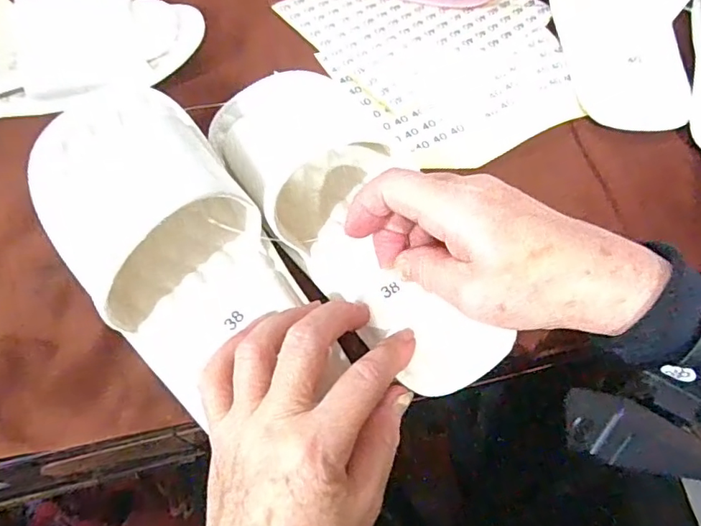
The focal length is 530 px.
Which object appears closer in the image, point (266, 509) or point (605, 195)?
point (266, 509)

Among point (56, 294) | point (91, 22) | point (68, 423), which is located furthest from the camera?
point (91, 22)

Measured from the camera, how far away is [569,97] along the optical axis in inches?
14.08

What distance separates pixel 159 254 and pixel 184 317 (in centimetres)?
4.0

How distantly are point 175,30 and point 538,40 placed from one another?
273mm

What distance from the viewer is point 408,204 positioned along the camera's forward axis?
238 millimetres

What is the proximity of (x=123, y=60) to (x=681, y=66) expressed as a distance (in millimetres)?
399

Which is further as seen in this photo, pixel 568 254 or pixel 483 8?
pixel 483 8

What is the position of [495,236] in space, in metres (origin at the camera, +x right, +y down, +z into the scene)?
(0.062, -0.011, 0.218)

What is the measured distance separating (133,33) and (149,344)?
236 mm

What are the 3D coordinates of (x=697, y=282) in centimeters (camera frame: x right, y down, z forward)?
(15.1, 0.9, 21.8)

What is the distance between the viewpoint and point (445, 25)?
410 mm

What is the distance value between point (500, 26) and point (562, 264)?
0.27 metres

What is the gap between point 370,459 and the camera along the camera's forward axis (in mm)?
243

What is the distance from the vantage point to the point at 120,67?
378 mm

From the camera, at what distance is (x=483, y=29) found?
1.322ft

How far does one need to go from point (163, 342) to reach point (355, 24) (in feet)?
0.94

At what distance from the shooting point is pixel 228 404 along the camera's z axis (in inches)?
9.86

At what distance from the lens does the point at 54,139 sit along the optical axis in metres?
0.31

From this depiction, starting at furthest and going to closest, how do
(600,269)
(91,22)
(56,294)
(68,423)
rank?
(91,22) > (56,294) > (68,423) > (600,269)

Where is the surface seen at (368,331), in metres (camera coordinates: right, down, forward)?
(0.011, 0.036, 0.279)

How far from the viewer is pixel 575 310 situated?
0.21 metres

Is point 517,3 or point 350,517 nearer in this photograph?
point 350,517
